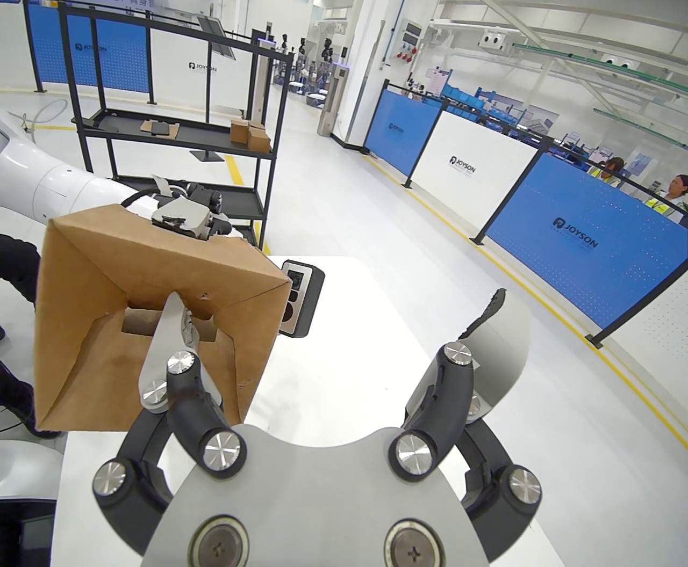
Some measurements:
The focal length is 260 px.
[request] At what distance from the camera does the black shelf rack seen at (177, 129) appear (feet)?
[reply] Around 3.7 feet.
[request] At what distance from the camera does the spot at (580, 245) appear (feet)?
[reply] Around 6.4 feet.
[request] At what distance from the camera does the spot at (581, 67) appear (feet)?
[reply] Around 10.6 feet.
[request] At what distance from the camera does the spot at (487, 174) appear (feet)?
[reply] Around 8.1 feet.
[request] At what distance from the camera does the spot at (299, 148) appear (feet)?
[reply] Around 10.9 feet.
[request] At what distance from the camera does the spot at (320, 171) appear (feet)?
[reply] Around 9.5 feet.
[request] Would the spot at (61, 131) be more than 15 feet from the camera in this shot? (yes/no)
[reply] No.
